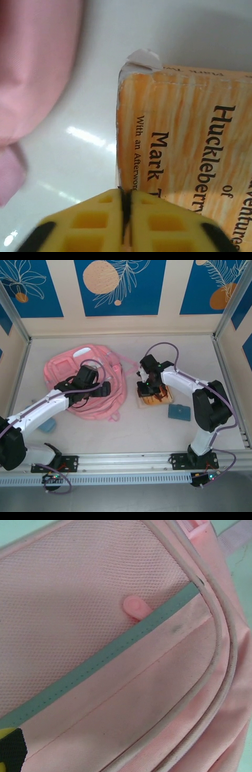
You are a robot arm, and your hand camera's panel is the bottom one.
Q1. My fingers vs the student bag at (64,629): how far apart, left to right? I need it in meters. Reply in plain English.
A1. Compared with the fingertips, the student bag at (64,629) sits off to the side by 0.048 meters left.

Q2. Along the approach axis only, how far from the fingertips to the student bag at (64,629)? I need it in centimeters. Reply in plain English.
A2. Counting only the direction the gripper points, the student bag at (64,629) is ahead of the jaw tips by 7.3 centimeters.

